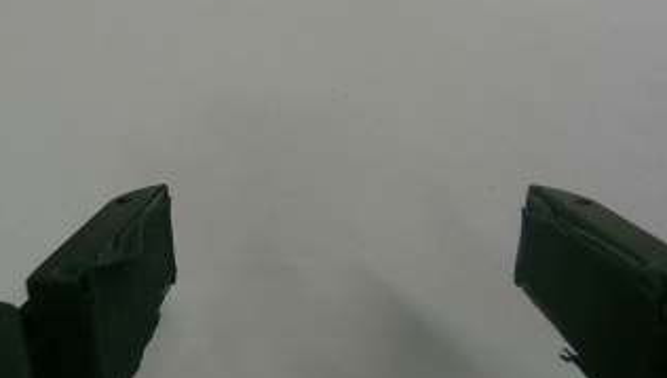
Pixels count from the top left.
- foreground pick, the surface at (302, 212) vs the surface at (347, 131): The surface at (302, 212)
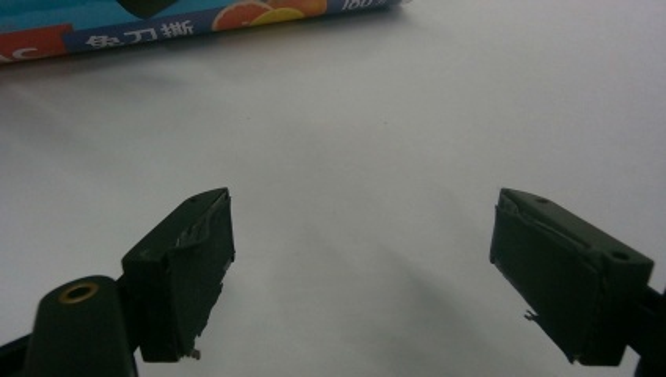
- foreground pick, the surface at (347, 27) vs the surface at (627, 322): The surface at (627, 322)
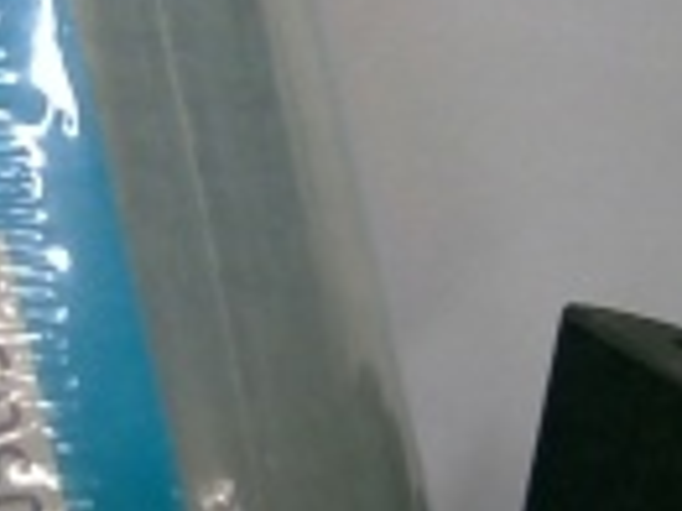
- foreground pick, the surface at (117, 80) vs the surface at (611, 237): The surface at (117, 80)
